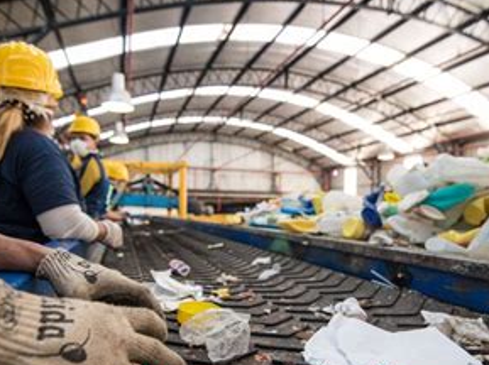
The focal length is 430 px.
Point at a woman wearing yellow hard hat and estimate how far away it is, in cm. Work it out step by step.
Location: (26, 157)
Edges: (2, 44), (43, 240)
Apparent size = sqrt((43 - 2)**2 + (240 - 44)**2) = 200 px
Actual size ~ 67.7 cm
Depth = focal length * actual size / apparent size = 430 * 67.7 / 200 = 145.6 cm
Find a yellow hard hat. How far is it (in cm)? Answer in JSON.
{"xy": [22, 70], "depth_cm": 160.1}
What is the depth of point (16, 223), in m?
1.485
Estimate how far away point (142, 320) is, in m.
0.834
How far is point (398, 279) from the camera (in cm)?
163.8
